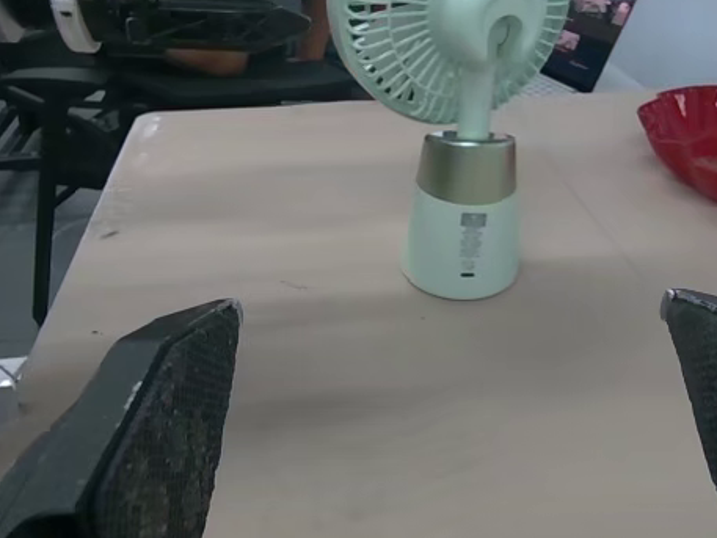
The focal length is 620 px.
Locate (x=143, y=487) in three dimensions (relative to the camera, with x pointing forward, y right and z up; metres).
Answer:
(0.067, -0.022, -0.023)

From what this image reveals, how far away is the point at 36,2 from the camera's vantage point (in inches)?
10.72

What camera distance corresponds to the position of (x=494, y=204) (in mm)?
354

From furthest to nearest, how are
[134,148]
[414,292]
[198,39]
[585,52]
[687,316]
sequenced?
[585,52] > [134,148] > [414,292] > [198,39] > [687,316]

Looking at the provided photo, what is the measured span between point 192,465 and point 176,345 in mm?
16

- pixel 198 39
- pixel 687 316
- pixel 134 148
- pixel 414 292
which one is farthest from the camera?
pixel 134 148

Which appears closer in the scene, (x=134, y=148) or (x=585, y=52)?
(x=134, y=148)

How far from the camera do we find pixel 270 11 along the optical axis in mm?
287

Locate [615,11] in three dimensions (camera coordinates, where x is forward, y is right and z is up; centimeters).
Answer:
(90.3, 39.3, 39.3)

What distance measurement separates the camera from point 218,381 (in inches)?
3.68

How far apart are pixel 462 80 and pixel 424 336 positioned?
14.9cm

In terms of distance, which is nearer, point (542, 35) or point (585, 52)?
point (542, 35)

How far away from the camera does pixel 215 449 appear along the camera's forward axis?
9.1 cm

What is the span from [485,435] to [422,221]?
0.450 feet

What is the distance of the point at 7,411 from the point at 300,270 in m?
0.185

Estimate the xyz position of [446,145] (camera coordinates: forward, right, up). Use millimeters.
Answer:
(347, 50, 70)

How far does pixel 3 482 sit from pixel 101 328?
0.343m

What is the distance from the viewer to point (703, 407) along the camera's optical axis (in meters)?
0.087

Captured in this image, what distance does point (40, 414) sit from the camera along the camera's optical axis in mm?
321

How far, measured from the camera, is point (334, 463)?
291mm

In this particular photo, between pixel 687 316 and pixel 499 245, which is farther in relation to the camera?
pixel 499 245

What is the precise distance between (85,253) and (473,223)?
273 millimetres

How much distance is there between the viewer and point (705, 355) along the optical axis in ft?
0.285
